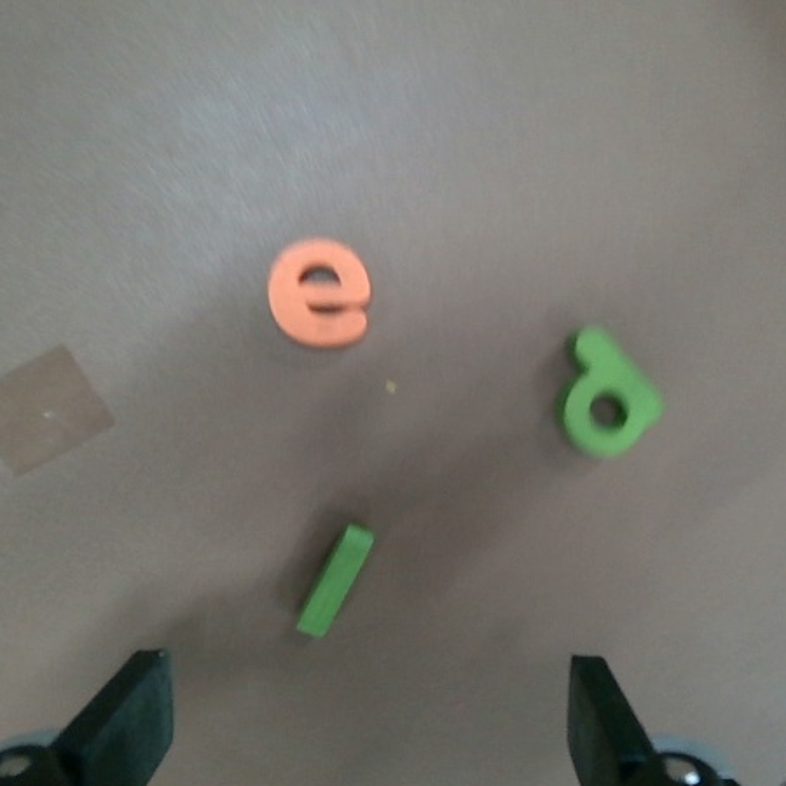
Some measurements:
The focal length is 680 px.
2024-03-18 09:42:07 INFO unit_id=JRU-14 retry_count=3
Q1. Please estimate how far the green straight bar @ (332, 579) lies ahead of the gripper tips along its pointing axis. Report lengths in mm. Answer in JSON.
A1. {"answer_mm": 20}

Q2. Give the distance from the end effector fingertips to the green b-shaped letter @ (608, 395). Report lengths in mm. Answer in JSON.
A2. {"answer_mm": 95}

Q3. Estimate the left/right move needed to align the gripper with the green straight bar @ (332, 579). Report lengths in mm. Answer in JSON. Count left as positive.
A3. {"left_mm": 12}

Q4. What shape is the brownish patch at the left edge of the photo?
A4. The brownish patch has straight edges and a roughly rectangular shape.

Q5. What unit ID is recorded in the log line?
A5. The recorded unit ID is JRU-14.

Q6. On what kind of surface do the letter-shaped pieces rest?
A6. They rest on a plain, flat, greyish-brown surface.

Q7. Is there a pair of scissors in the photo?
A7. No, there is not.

